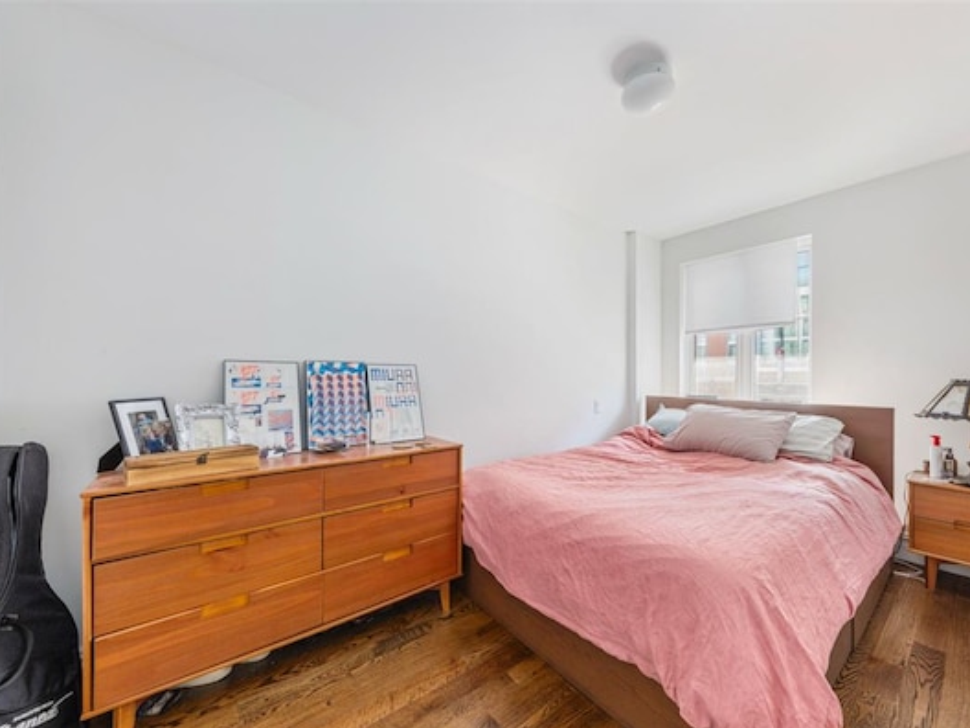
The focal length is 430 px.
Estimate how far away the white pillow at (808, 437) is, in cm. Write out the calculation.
Edge pixels: (788, 432), (838, 440)
Real span ~ 30.5 cm
Apparent span = sqrt((838 - 788)**2 + (440 - 432)**2) = 51 px
Distance = focal length * real span / apparent span = 430 * 30.5 / 51 = 257.2 cm
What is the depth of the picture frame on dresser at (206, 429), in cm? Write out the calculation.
Edge pixels: (176, 428), (236, 428)
Real span ~ 23.4 cm
Apparent span = 236 - 176 = 60 px
Distance = focal length * real span / apparent span = 430 * 23.4 / 60 = 167.7 cm
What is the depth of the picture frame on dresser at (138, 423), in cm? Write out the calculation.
Edge pixels: (115, 429), (173, 421)
Real span ~ 21.9 cm
Apparent span = sqrt((173 - 115)**2 + (429 - 421)**2) = 59 px
Distance = focal length * real span / apparent span = 430 * 21.9 / 59 = 159.6 cm
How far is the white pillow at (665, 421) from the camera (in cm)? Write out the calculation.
Edge pixels: (657, 434), (683, 408)
Real span ~ 27.9 cm
Apparent span = sqrt((683 - 657)**2 + (434 - 408)**2) = 37 px
Distance = focal length * real span / apparent span = 430 * 27.9 / 37 = 324.2 cm
